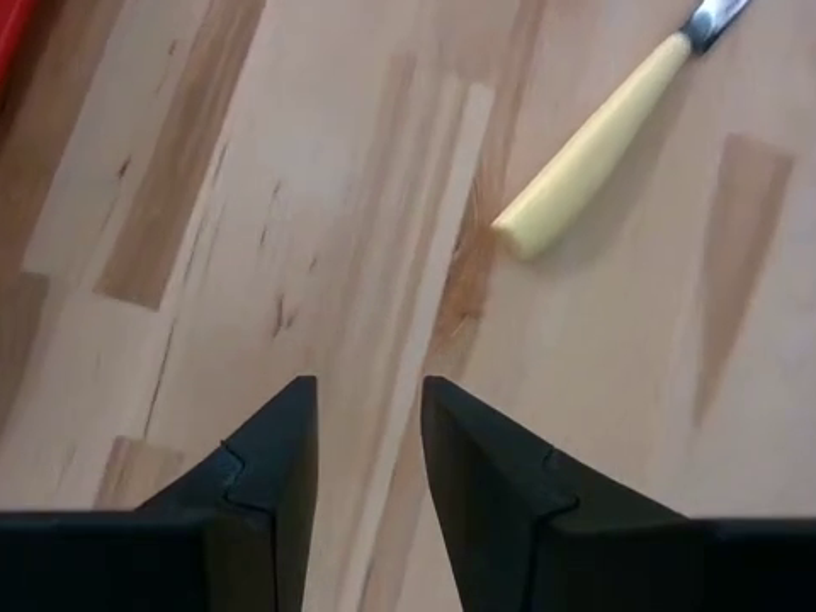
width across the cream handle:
2 cm
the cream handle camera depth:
18 cm
